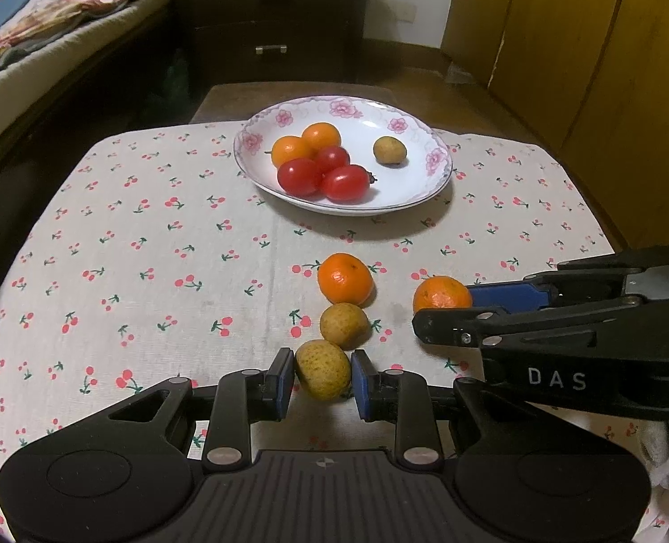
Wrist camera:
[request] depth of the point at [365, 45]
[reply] 116.5 cm
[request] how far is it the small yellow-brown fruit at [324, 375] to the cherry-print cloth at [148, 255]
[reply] 16.3 cm
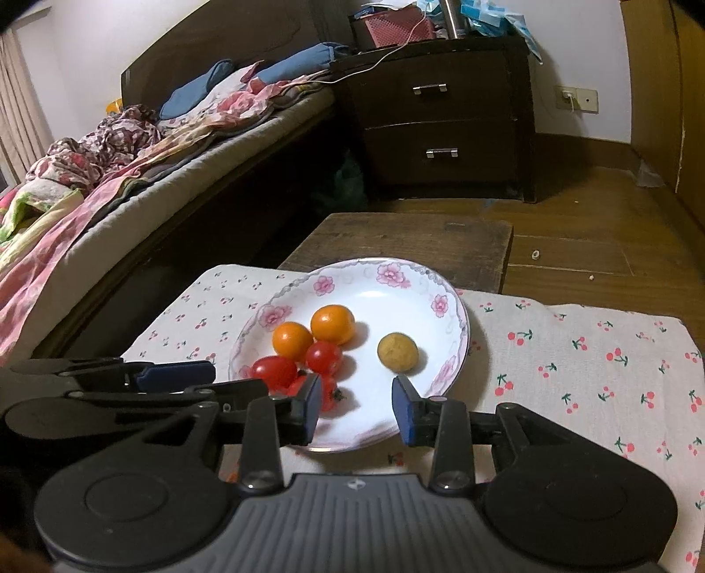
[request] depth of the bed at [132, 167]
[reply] 45.6 cm
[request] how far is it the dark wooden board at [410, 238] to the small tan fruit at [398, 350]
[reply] 21.4 cm
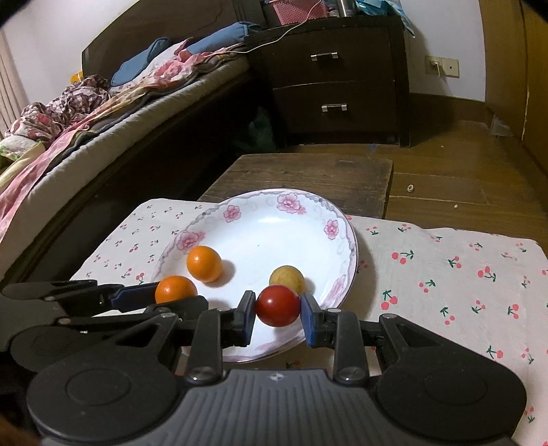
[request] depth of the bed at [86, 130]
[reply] 37.3 cm
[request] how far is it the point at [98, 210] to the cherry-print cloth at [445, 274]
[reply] 52.4 cm
